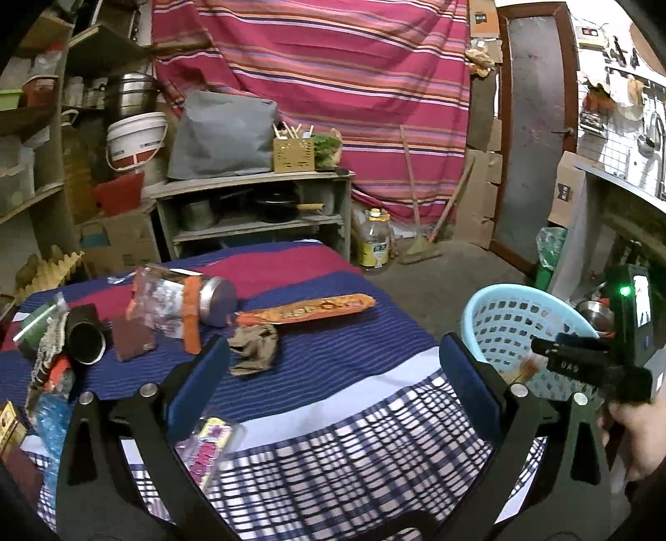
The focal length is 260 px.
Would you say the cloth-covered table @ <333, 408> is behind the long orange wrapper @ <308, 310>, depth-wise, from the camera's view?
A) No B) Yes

A

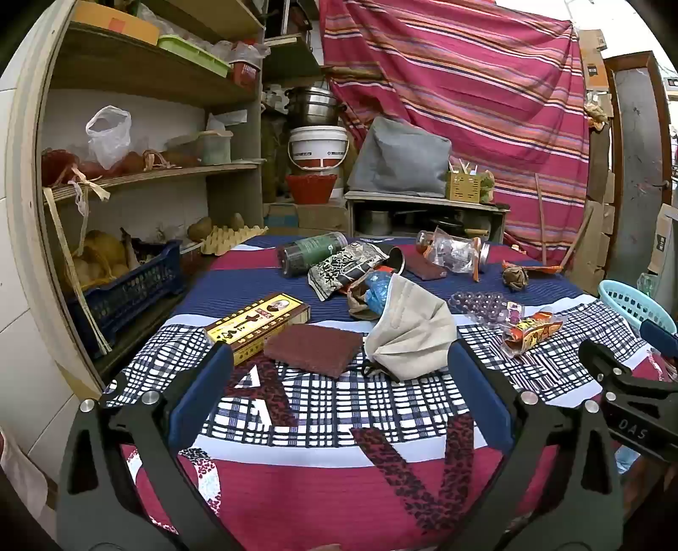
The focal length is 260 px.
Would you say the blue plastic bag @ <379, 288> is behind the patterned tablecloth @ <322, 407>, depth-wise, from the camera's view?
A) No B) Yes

B

